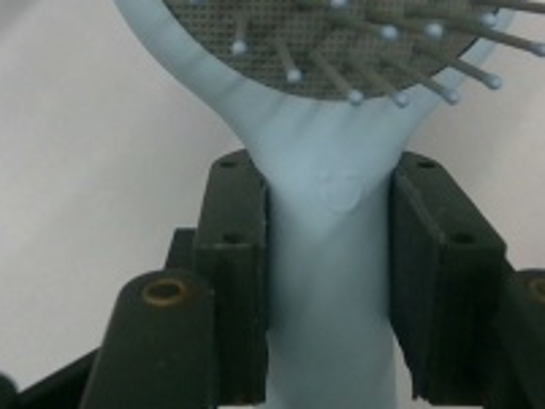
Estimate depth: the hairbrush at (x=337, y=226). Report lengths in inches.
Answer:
3.5 inches
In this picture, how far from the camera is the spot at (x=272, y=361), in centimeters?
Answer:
9.4 centimeters
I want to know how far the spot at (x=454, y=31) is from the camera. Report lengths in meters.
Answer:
0.081 meters
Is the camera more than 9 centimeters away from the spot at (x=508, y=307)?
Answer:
no
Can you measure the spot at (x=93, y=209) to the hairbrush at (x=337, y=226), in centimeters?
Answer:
10.2 centimeters
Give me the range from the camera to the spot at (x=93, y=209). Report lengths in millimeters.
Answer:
170 millimeters
